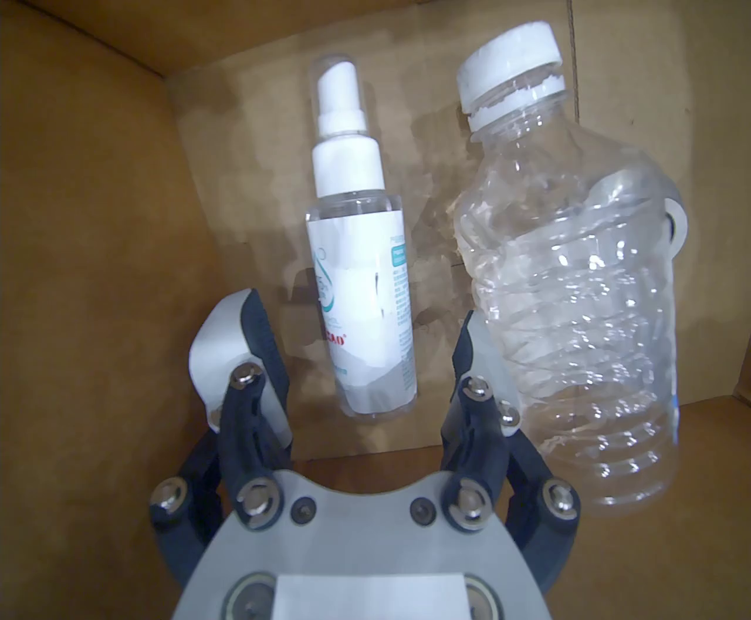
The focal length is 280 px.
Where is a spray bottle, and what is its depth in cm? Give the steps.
Position in the image: (361, 283)
Edge pixels: (329, 66), (386, 412)
Size in the image = sqrt((386 - 329)**2 + (412 - 66)**2) = 351 px
Real size ~ 12.9 cm
Distance from the camera = focal length * real size / size in the image = 280 * 12.9 / 351 = 10.3 cm
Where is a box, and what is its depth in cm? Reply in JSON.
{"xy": [88, 233], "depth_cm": 7.7}
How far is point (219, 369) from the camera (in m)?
0.085
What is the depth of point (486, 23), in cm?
10.4
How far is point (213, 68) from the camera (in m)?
0.112
